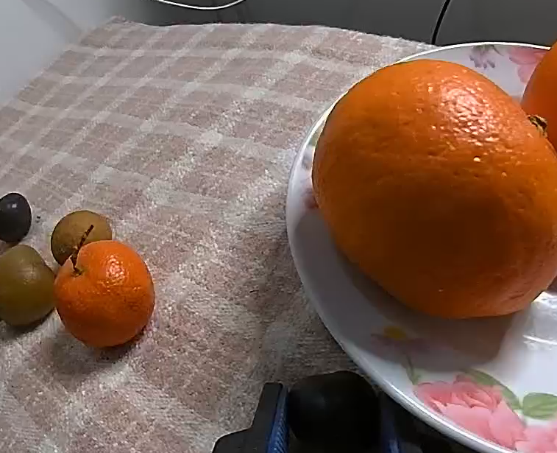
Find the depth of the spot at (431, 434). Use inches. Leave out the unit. 3.5
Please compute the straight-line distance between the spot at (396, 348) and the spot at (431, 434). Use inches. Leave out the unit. 0.9
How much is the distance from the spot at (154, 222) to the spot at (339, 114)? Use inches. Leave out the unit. 4.5
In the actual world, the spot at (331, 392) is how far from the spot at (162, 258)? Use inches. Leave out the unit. 3.8
